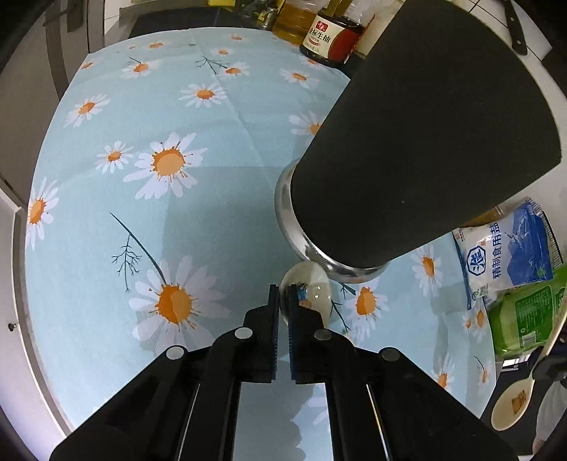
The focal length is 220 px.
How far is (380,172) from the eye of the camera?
0.084 metres

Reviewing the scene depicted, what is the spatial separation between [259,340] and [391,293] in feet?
0.440

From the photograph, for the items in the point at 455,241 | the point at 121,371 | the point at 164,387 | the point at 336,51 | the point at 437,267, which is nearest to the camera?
the point at 164,387

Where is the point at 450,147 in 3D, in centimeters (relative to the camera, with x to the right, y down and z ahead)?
(5.8, -3.2, 5.6)

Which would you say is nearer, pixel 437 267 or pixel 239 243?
pixel 239 243

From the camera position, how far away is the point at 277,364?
0.120 metres

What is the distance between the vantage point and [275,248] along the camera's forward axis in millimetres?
149

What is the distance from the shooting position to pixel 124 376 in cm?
8.4

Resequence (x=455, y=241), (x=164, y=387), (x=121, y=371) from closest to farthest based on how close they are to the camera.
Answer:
(x=164, y=387) < (x=121, y=371) < (x=455, y=241)

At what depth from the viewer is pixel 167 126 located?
15.7 cm

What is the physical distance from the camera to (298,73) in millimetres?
264

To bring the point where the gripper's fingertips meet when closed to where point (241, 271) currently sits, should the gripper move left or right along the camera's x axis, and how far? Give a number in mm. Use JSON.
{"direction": "left", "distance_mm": 27}

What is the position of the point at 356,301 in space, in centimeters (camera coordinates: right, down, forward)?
(5.3, 4.8, 15.4)

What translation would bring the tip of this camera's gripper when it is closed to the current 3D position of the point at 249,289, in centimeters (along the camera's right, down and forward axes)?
(-2.2, -0.2, 0.2)

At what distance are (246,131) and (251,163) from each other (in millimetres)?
40

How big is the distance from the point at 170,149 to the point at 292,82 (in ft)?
0.653

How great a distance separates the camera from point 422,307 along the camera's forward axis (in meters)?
0.173

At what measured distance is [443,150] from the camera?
0.058 m

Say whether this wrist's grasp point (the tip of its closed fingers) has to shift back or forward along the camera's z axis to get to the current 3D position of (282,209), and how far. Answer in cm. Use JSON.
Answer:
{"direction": "forward", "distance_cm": 2.7}

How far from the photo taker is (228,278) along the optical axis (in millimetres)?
131

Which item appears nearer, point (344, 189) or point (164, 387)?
point (164, 387)

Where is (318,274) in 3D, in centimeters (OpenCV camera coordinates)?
(2.0, 2.2, 13.2)

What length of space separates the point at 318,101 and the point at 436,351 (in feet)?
1.058

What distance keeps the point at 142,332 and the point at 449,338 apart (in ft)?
0.924

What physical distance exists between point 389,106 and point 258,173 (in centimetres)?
11.9

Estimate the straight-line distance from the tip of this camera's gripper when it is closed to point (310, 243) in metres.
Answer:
0.040

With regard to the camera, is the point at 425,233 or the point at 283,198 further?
the point at 283,198
